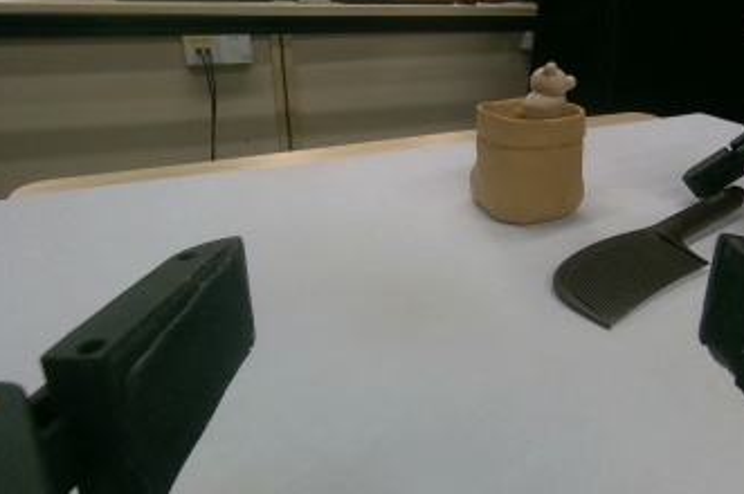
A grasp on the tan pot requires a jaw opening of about 7.3 cm.
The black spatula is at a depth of 29.8 cm.
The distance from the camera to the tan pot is 34.1 cm.
